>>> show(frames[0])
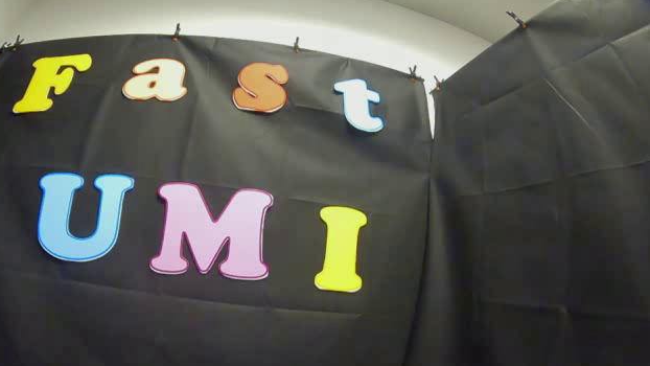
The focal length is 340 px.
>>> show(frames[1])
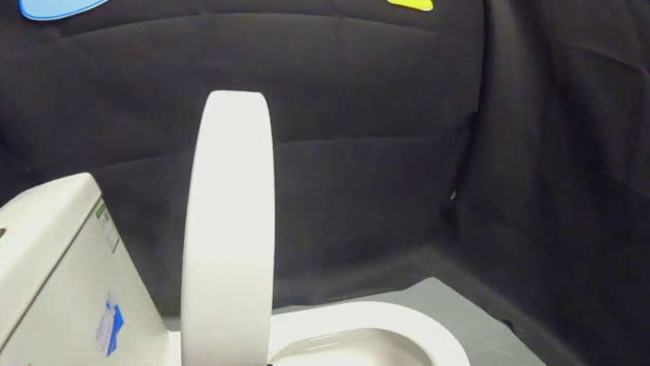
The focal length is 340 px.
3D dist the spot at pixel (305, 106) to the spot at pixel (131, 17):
0.52 m.
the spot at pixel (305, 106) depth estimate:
0.86 m.
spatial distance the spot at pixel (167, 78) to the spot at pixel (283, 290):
0.88 m.
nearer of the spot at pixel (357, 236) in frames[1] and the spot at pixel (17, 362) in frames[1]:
The spot at pixel (17, 362) in frames[1].
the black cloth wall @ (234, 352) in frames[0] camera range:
0.85 m.
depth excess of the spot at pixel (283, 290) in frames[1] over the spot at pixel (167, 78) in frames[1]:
0.42 m.
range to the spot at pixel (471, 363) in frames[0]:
0.75 m.
